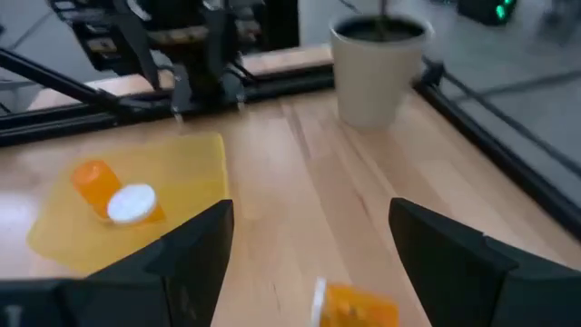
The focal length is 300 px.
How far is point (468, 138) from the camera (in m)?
0.425
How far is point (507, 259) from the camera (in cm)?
6.3
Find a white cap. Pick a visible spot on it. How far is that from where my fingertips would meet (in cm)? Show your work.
Where the fingertips would meet: pixel (318, 214), depth ≈ 10.9 cm
White cap: pixel (133, 200), depth ≈ 29.3 cm
Ahead = object depth - fingertip depth = 29.3 - 10.9 = 18.4 cm
Right of the fingertips ≈ -16.6 cm
Down from the fingertips ≈ 1.8 cm
Total distance = √(ahead² + right² + down²) = √(18.4² + (-16.6)² + 1.8²) = 24.8 cm
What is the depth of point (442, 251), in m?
0.076
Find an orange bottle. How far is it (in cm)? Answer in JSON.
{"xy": [95, 182], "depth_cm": 32.1}
